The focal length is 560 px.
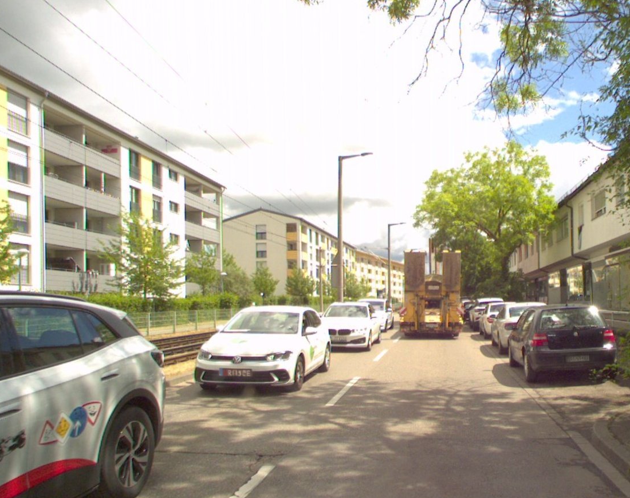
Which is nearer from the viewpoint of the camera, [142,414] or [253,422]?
[142,414]

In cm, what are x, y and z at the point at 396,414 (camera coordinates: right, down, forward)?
(113, 223, 735)

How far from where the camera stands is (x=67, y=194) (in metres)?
38.4

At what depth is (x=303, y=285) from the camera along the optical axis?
76.2 metres

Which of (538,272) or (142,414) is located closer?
(142,414)

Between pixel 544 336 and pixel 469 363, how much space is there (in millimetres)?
3973

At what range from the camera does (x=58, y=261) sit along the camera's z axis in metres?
38.5

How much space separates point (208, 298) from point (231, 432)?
45.3m

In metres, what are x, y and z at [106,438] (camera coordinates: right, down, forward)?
(-1.45, 1.35, 4.25)

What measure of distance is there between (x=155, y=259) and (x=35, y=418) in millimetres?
36960

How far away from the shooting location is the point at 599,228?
76.4ft

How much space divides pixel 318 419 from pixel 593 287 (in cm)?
2511

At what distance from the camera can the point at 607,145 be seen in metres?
5.45

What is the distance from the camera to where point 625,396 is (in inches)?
305

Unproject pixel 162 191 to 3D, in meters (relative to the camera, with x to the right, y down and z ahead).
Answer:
(-11.94, -4.51, 49.65)

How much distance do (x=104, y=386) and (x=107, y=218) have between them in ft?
136

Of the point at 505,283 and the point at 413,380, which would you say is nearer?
the point at 413,380

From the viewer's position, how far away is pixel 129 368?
15.0 feet

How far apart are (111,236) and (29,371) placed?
41742 mm

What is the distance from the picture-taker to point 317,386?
9.91 metres

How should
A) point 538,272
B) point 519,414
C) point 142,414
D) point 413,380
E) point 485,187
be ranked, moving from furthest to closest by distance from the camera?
point 538,272
point 485,187
point 413,380
point 519,414
point 142,414

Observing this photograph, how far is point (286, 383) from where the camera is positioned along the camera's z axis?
365 inches

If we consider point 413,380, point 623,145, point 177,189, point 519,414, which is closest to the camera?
point 623,145
